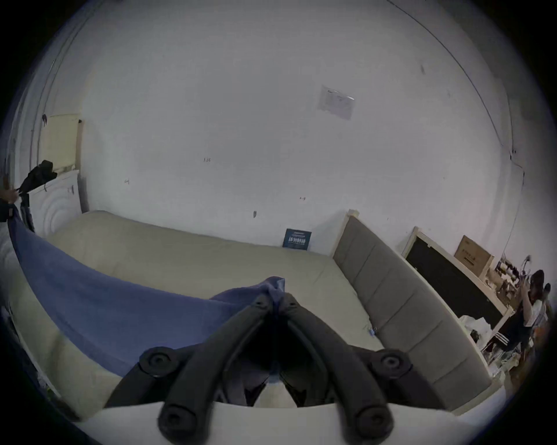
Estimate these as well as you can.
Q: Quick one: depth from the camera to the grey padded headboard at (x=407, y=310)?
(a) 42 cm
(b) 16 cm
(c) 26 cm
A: (a)
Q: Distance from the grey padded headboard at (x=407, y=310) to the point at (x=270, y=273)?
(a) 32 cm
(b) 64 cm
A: (b)
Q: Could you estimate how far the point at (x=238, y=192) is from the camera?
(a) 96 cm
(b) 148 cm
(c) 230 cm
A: (a)
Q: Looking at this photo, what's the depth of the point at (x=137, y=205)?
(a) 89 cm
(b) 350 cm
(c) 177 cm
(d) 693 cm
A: (a)
